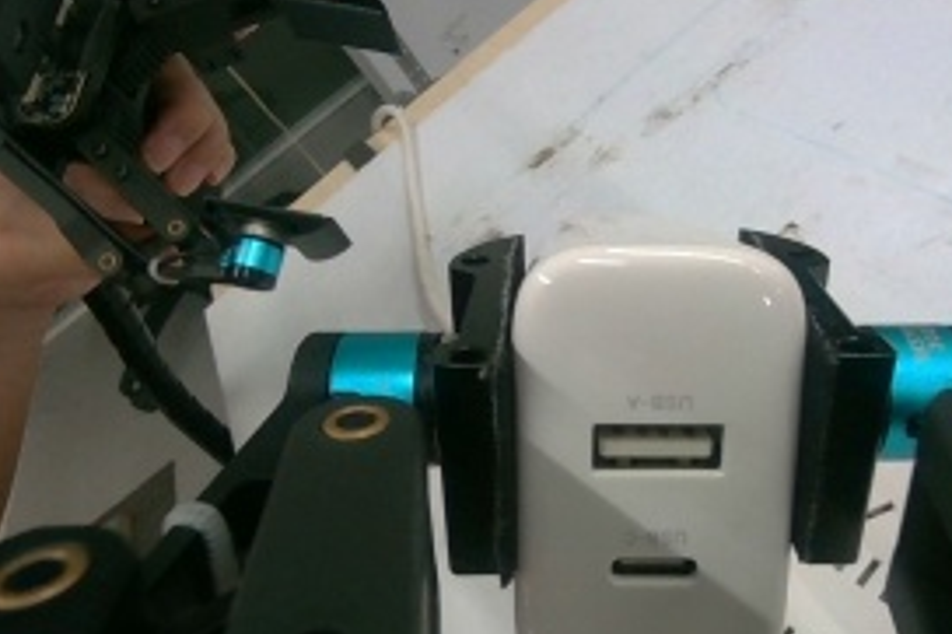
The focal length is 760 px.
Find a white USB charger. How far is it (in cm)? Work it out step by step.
Pixel: (659, 464)
Edges: (519, 472), (792, 472)
Apparent size = 792 - 519 = 273 px
Real size ≈ 3.1 cm
Distance = focal length * real size / apparent size = 760 * 3.1 / 273 = 8.6 cm
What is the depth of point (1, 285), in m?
0.278
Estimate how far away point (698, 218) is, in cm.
32.8
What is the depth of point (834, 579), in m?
0.183
